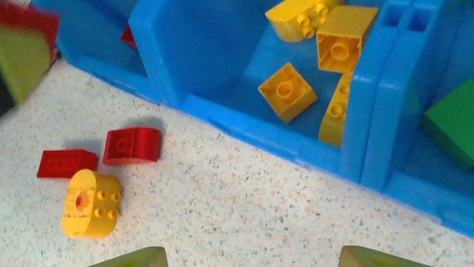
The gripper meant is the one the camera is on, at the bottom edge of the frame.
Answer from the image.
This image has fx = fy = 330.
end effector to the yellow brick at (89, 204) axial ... 17cm
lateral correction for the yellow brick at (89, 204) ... left
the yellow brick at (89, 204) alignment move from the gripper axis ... left by 15cm / down by 11cm
